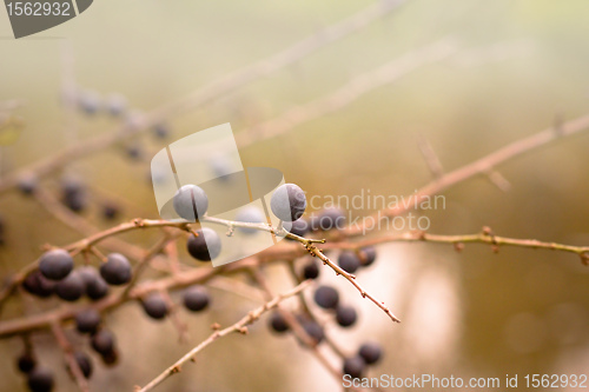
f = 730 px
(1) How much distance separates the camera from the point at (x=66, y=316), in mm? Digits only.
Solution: 323
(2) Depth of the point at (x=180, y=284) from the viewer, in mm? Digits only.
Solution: 328
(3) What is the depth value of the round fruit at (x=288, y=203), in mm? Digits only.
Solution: 242
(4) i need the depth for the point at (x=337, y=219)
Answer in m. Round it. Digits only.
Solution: 0.31
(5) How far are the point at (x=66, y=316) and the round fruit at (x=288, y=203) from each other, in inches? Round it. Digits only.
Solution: 5
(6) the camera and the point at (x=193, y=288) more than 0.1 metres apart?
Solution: Yes
